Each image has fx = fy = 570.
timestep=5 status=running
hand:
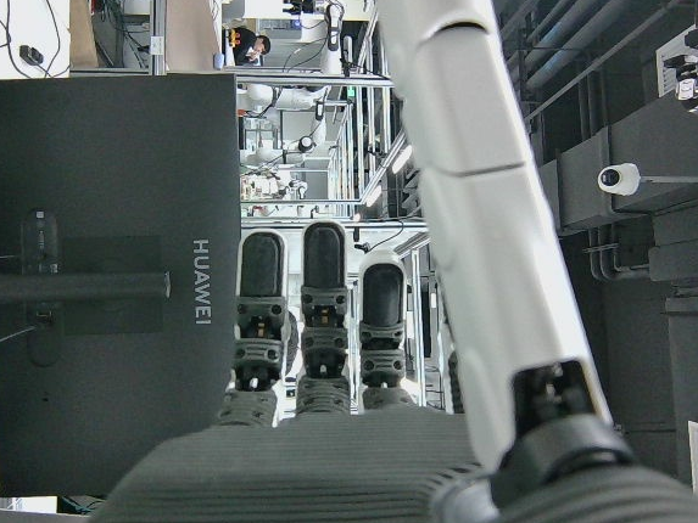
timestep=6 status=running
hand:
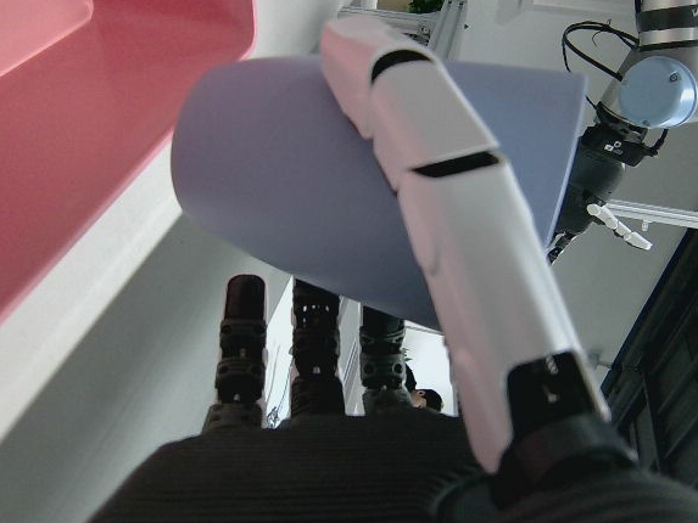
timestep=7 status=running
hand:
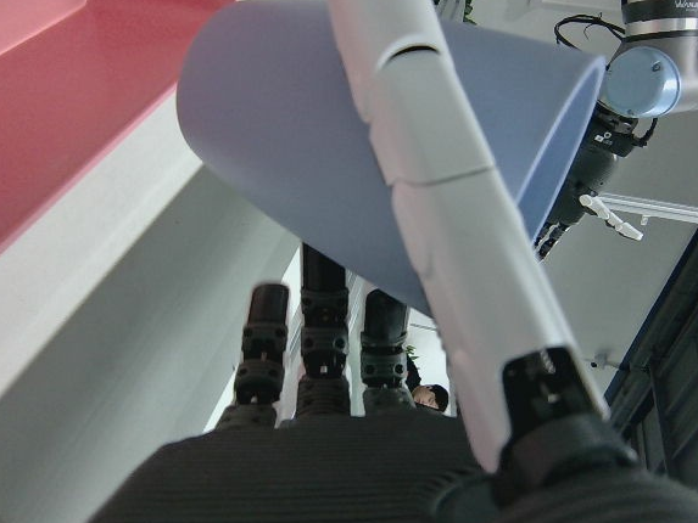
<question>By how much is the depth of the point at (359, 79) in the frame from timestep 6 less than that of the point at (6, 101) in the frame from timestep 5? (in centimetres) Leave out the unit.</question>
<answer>58.6</answer>
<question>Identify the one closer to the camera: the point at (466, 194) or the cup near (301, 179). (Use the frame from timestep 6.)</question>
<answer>point at (466, 194)</answer>
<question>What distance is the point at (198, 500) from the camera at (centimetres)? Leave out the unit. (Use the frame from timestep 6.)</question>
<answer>9.7</answer>
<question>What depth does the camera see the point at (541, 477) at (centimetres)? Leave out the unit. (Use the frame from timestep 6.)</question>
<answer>7.7</answer>
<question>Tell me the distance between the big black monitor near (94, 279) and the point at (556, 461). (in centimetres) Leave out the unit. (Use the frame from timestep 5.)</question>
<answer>62.6</answer>
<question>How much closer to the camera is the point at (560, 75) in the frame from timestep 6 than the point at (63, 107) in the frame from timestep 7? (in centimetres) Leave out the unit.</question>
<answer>13.6</answer>
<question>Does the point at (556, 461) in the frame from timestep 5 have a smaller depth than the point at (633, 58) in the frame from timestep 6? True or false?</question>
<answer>true</answer>
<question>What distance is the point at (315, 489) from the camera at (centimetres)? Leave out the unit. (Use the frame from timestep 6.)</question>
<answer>9.9</answer>
